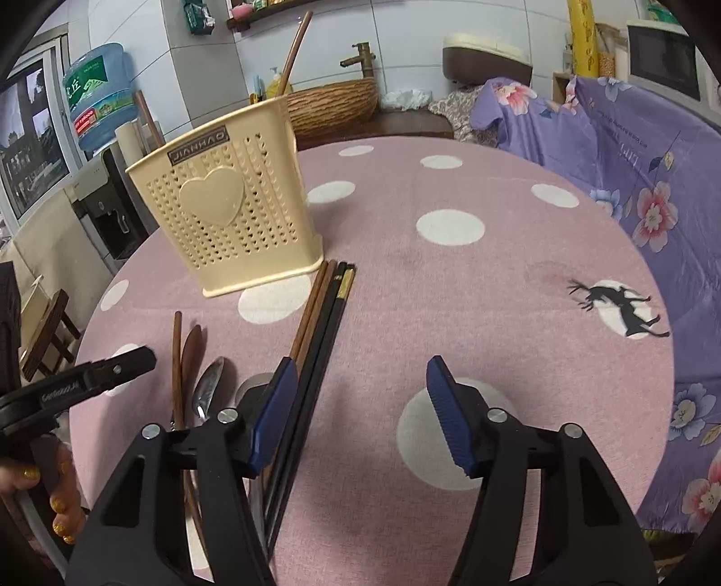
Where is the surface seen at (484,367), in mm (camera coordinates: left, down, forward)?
(-78, 48, 159)

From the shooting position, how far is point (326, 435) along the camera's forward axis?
146 millimetres

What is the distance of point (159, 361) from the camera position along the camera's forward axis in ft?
0.667

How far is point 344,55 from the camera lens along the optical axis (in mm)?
777

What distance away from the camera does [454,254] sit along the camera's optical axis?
239 mm

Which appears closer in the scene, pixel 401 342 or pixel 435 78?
pixel 401 342

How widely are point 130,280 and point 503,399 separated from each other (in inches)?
19.59

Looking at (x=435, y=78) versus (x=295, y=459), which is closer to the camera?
(x=295, y=459)

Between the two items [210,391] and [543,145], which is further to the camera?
[543,145]

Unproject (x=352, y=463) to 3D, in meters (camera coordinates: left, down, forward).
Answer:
(0.005, 0.095, 0.132)

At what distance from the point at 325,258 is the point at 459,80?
82.2 centimetres

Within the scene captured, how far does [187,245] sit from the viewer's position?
0.212 metres

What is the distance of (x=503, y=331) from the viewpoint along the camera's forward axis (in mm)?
174

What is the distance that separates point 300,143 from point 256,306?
1.977 feet

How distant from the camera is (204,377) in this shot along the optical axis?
0.584 feet

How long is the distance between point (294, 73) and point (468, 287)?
1146mm

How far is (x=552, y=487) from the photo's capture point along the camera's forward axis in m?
0.047

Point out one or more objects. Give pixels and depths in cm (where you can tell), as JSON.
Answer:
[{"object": "purple floral cloth", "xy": [631, 157]}, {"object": "cream perforated utensil holder", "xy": [230, 225], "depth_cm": 20.7}, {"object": "round table", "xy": [473, 293], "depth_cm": 20.3}, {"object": "woven basin", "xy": [333, 104], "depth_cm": 61.1}, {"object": "water dispenser", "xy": [99, 104]}]
